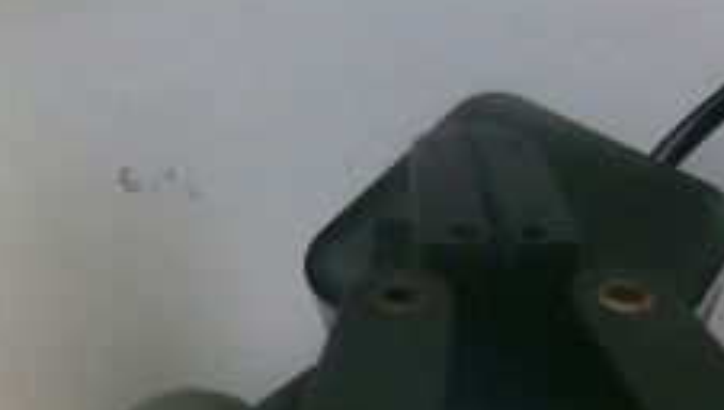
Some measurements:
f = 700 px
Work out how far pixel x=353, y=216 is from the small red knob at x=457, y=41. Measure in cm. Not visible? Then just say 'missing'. missing
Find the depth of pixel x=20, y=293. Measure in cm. 20.6 centimeters.
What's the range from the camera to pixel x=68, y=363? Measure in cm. 18.9 centimeters.
